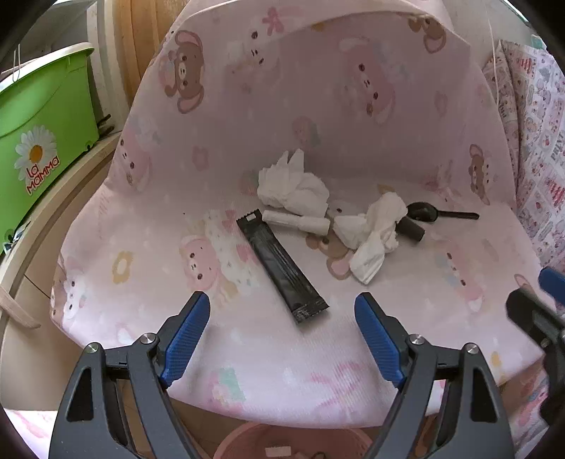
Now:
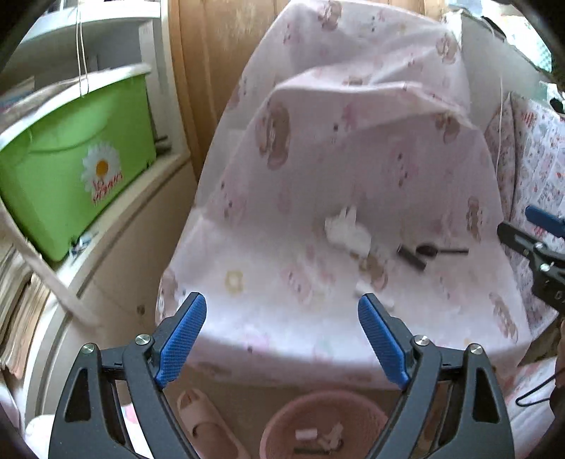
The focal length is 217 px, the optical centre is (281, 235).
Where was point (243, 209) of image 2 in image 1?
[148, 170]
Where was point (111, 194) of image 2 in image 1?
[47, 181]
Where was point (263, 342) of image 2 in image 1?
hidden
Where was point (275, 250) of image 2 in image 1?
[181, 219]
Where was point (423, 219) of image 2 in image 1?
[411, 169]
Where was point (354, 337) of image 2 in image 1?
[286, 368]
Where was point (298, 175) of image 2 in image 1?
[217, 115]
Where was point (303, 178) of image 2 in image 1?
[224, 117]
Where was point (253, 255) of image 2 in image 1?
[152, 229]
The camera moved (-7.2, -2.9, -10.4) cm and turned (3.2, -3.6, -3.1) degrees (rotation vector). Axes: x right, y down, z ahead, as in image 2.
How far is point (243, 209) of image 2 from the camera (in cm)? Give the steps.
Same point in image 1: (148, 170)
Lens distortion: too large to triangulate
Depth by eye: about 31.2 cm
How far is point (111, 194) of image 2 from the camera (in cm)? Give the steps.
Same point in image 1: (47, 181)
Lens distortion: too large to triangulate
Depth by eye: about 36.0 cm
